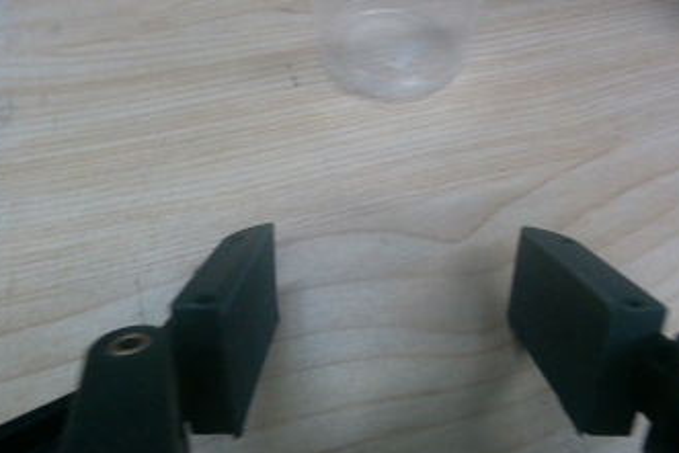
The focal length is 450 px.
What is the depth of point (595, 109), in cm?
14.2
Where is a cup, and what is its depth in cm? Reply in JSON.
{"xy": [392, 42], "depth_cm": 15.6}
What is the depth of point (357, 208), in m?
0.123
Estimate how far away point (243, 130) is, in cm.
13.6
